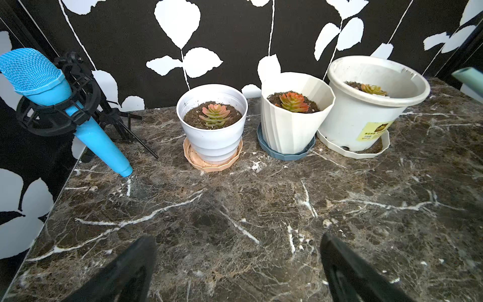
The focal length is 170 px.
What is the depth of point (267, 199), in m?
0.322
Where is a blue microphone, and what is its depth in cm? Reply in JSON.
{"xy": [37, 80], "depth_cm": 19.5}
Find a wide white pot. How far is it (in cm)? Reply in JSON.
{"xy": [215, 144], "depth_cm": 29.6}
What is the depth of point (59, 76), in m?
0.211
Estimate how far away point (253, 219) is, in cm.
29.8
